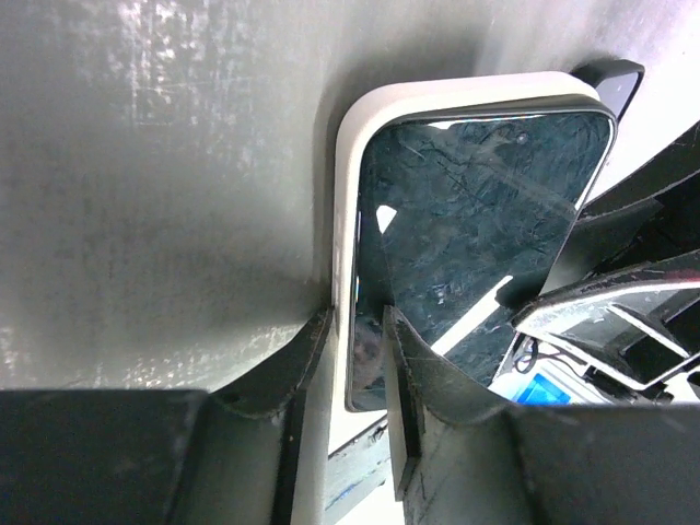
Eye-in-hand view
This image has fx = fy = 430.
Locate a phone screen with one point. Not visible? Then just say "absent". -> [481, 231]
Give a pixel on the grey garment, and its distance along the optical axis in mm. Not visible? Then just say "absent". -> absent
Estimate how far from the lens the point at [328, 124] is. Roughly is fine. -> 102 mm.
